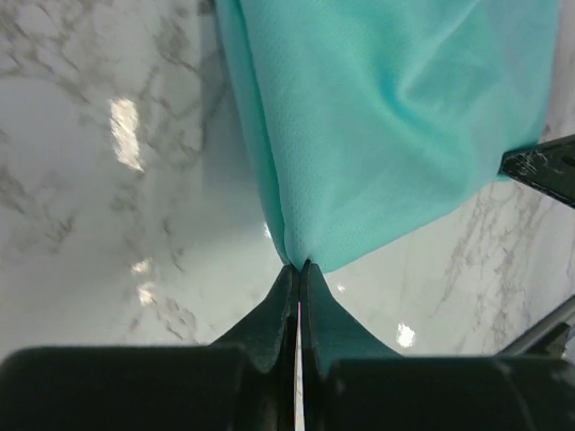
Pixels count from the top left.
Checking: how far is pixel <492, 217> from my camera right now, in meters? Looks like 0.309 meters.
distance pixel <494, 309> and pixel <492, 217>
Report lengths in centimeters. Close to 11.0 centimeters.
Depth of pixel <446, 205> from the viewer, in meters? The camera is 0.219 meters from pixel <446, 205>.
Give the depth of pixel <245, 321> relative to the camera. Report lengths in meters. 0.093 meters from the camera.
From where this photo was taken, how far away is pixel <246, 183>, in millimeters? Looks like 165 millimeters.
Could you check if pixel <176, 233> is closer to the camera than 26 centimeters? Yes.
